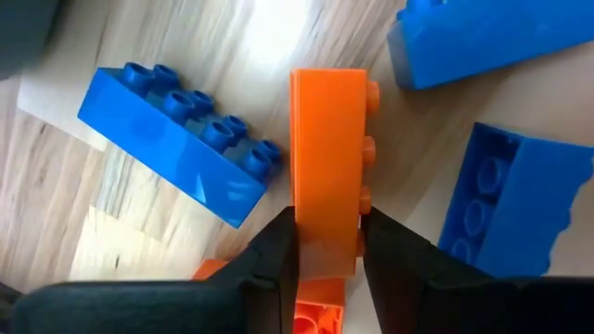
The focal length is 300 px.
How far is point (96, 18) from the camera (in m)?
0.120
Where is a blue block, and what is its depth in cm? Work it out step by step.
Position in the image: (158, 119)
Edges: (95, 73), (264, 191)
Span in pixels = √((264 - 95)² + (191 - 73)²) = 206 px
Real span ≈ 6.3 cm
Depth = focal length · real span / span in pixels = 300 · 6.3 / 206 = 9.2 cm
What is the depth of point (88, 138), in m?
0.136
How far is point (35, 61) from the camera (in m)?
0.126
